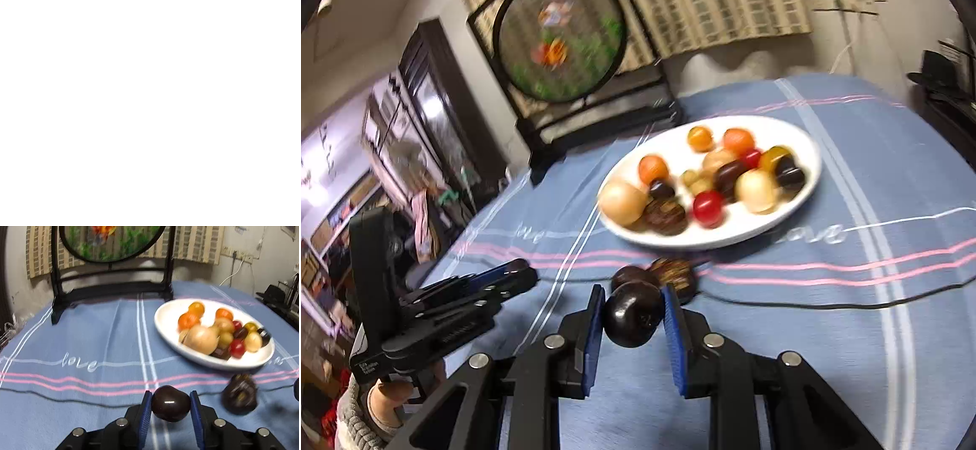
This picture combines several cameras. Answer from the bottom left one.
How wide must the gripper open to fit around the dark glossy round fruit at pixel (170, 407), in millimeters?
32
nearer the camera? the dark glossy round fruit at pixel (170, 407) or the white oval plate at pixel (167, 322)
dark glossy round fruit
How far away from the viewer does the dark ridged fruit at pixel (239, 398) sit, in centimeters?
16.1
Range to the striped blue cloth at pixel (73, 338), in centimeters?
25.1
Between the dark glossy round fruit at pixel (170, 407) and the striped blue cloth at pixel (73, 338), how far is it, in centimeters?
25.3
